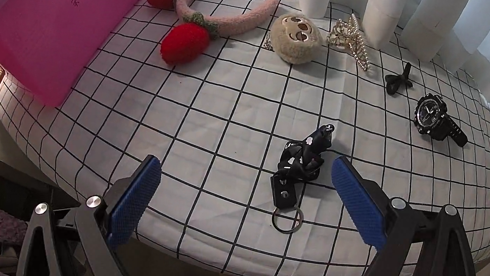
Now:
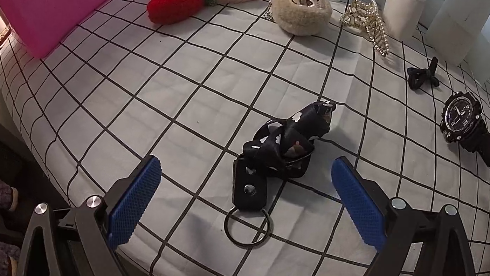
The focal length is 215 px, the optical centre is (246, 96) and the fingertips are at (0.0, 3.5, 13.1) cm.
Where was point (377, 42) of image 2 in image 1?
[359, 58]
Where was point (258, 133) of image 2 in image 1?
[283, 155]
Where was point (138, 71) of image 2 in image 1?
[170, 114]
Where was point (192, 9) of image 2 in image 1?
[202, 48]
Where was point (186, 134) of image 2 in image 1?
[228, 163]
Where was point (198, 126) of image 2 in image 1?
[236, 155]
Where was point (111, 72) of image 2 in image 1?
[143, 117]
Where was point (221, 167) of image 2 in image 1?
[261, 182]
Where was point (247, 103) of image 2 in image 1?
[268, 131]
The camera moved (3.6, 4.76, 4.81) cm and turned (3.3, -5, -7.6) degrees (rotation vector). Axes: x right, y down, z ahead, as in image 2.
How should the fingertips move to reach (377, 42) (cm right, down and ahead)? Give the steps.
In image 1: (359, 58)
Lens distortion: too large to triangulate
Estimated depth ≈ 21.8 cm
Right of the camera ≈ 15.6 cm
Down from the camera ≈ -6.4 cm
From the fingertips = (right, down, depth) - fingertips = (15.6, -6.4, 21.8) - (0.0, 3.5, 13.1) = (15.6, -9.9, 8.7) cm
Is that point where the fingertips would close? no
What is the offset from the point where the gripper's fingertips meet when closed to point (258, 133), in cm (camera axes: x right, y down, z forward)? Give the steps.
In image 1: (283, 155)
Lens distortion: small
Without the rotation = (283, 155) rotated by (-3.3, 5, 7.6) degrees = (294, 176)
Parallax in y = 176 - 133 = 43 px
Pixels from centre = 176 - 96 = 80 px
Depth = (focal length × move down - pixels from centre × move ahead) / parallax = (215 × 4.76 - 80 × 4.81) / 43 = (1023.4 - 384.8) / 43 = 638.6 / 43 = 14.9 cm
Right of the camera = (x - centre x) × depth / focal length = (258 - 246) × 14.9 / 215 = 0.8 cm
Down from the camera = (y - centre y) × depth / focal length = (133 - 96) × 14.9 / 215 = 2.6 cm
From the fingertips = (right, down, depth) - fingertips = (0.8, 2.6, 14.9) - (0.0, 3.5, 13.1) = (0.8, -0.9, 1.8) cm
Is that point where the fingertips would close? no
